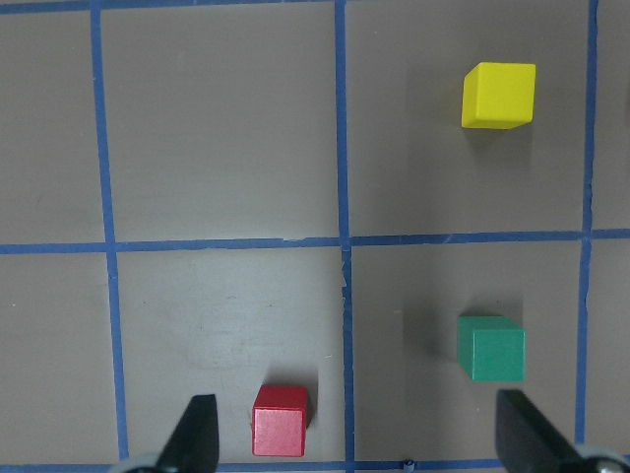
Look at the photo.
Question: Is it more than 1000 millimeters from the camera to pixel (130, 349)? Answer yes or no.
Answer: No.

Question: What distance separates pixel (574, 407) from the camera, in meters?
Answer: 0.475 meters.

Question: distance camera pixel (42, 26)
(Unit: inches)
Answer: 17.7 inches.

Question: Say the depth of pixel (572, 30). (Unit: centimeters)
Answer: 44.0 centimeters.

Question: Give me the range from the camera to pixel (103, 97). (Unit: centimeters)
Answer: 45.5 centimeters.

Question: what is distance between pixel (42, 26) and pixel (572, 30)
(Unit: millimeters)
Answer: 521 millimeters.

